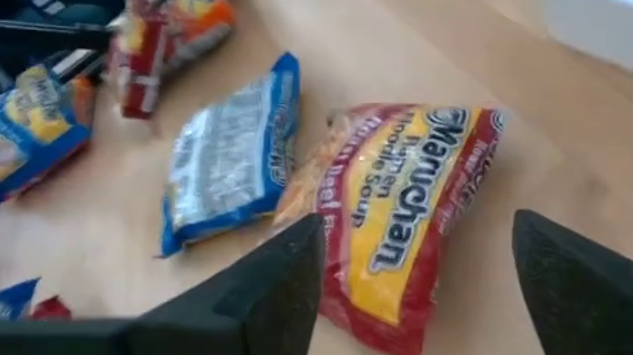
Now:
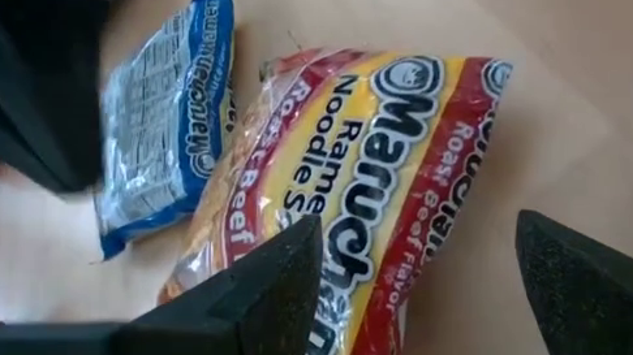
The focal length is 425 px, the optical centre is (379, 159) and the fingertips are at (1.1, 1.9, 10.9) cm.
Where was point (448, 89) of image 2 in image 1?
[472, 123]
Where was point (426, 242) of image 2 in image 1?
[459, 203]
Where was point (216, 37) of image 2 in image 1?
[291, 94]
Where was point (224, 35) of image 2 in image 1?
[295, 94]
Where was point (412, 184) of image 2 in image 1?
[451, 169]
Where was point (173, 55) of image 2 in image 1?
[257, 103]
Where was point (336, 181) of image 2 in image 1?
[403, 167]
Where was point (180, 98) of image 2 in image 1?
[264, 130]
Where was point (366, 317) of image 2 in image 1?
[417, 259]
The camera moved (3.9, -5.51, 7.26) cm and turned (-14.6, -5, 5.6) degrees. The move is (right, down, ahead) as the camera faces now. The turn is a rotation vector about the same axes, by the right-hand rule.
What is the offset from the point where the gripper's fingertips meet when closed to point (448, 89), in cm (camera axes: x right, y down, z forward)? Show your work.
Match in image 1: (472, 123)
Lens distortion: small
With the camera's turn undone = (472, 123) rotated by (14.6, 5, -5.6) degrees = (509, -5)
Disparity in y = -5 - 89 = -94 px
Pixels from centre = -5 - 159 = -164 px
Depth = (focal length * move down - pixels from centre * move ahead) / disparity = (425 * (-5.51) - (-164) * 7.26) / (-94) = (-2341.75 - (-1190.64)) / (-94) = -1151.11 / (-94) = 12.2 cm
Right of the camera = (x - centre x) * depth / focal length = (448 - 379) * 12.2 / 425 = 2.0 cm
Down from the camera = (y - centre y) * depth / focal length = (89 - 159) * 12.2 / 425 = -2.0 cm
From the fingertips = (right, down, depth) - fingertips = (2.0, -2.0, 12.2) - (1.1, 1.9, 10.9) = (0.9, -3.9, 1.3) cm
Between the fingers? no
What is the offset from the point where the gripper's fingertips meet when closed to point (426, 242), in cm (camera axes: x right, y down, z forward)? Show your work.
Match in image 1: (459, 203)
Lens distortion: small
With the camera's turn undone = (459, 203) rotated by (14.6, 5, -5.6) degrees = (498, 84)
Disparity in y = 84 - 242 = -158 px
Pixels from centre = 84 - 159 = -75 px
Depth = (focal length * move down - pixels from centre * move ahead) / disparity = (425 * (-5.51) - (-75) * 7.26) / (-158) = (-2341.75 - (-544.5)) / (-158) = -1797.25 / (-158) = 11.4 cm
Right of the camera = (x - centre x) * depth / focal length = (426 - 379) * 11.4 / 425 = 1.3 cm
Down from the camera = (y - centre y) * depth / focal length = (242 - 159) * 11.4 / 425 = 2.2 cm
From the fingertips = (right, down, depth) - fingertips = (1.3, 2.2, 11.4) - (1.1, 1.9, 10.9) = (0.2, 0.3, 0.5) cm
Between the fingers? yes
